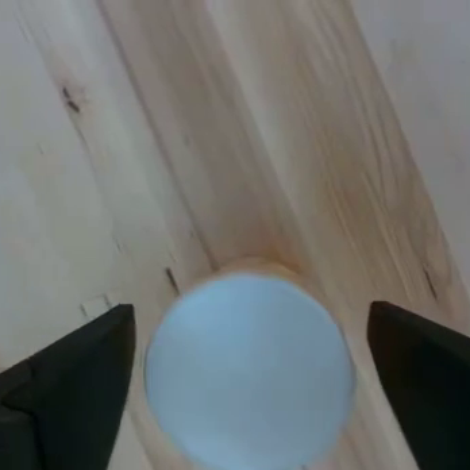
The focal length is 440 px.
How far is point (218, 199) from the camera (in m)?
0.157
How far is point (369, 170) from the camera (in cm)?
14.9
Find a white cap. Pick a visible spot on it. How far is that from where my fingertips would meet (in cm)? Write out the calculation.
Where the fingertips would meet: pixel (251, 325), depth ≈ 11.0 cm
White cap: pixel (246, 372), depth ≈ 9.3 cm
Ahead = object depth - fingertip depth = 9.3 - 11.0 = -1.7 cm
Right of the fingertips ≈ -0.3 cm
Down from the fingertips ≈ 0.7 cm
Total distance = sqrt(ahead^2 + right^2 + down^2) = sqrt((-1.7)^2 + (-0.3)^2 + 0.7^2) = 1.9 cm
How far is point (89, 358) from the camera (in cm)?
7.6
